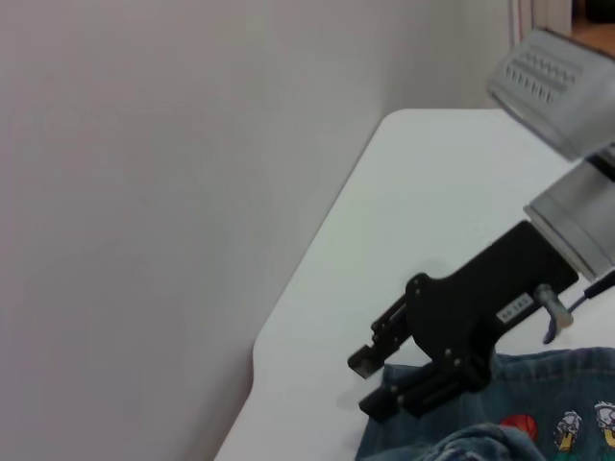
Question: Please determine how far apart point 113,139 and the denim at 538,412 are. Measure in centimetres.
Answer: 34.9

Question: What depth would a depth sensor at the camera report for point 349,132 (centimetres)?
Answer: 65.4

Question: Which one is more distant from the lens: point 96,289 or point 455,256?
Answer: point 455,256

